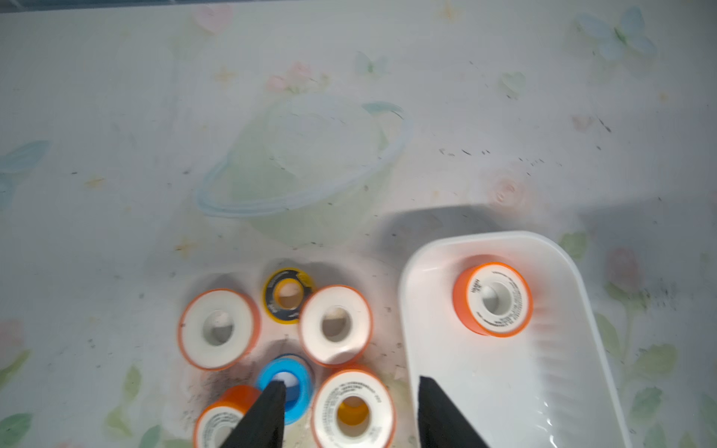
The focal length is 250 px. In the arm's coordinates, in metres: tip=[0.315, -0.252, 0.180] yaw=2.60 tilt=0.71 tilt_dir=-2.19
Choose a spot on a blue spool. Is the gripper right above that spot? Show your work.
Blue spool: pixel (289, 366)
Going straight down, the gripper lands at: (340, 333)
Gap right in the picture ≈ -0.047 m
Gap up in the picture ≈ -0.026 m
Picture right, in the arm's axes = (cos(yaw), sin(yaw)) = (cos(2.60), sin(2.60)) = (-0.857, 0.516)
Picture up, in the arm's axes = (-sin(yaw), cos(yaw)) = (-0.516, -0.857)
Move = gap right × picture right + gap up × picture up = -0.047 × (-0.857, 0.516) + (-0.026) × (-0.516, -0.857) = (0.054, -0.002) m
Goal = tip + move = (0.315, -0.252) + (0.054, -0.002) = (0.369, -0.254) m
Distance to move = √(0.054² + (-0.002)²) = 0.054 m
Lined up (within 0.02 m)? 0.054 ≥ 0.02, so no
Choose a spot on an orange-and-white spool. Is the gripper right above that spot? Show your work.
Orange-and-white spool: pixel (491, 291)
Going straight down, the gripper lands at: (340, 333)
Gap right in the picture ≈ 0.148 m
Gap up in the picture ≈ 0.037 m
Picture right, in the arm's axes = (cos(yaw), sin(yaw)) = (cos(2.60), sin(2.60)) = (-0.857, 0.516)
Picture up, in the arm's axes = (-sin(yaw), cos(yaw)) = (-0.516, -0.857)
Move = gap right × picture right + gap up × picture up = 0.148 × (-0.857, 0.516) + 0.037 × (-0.516, -0.857) = (-0.146, 0.045) m
Goal = tip + move = (0.315, -0.252) + (-0.146, 0.045) = (0.169, -0.207) m
Distance to move = √((-0.146)² + 0.045²) = 0.153 m
Lined up (within 0.02 m)? 0.153 ≥ 0.02, so no
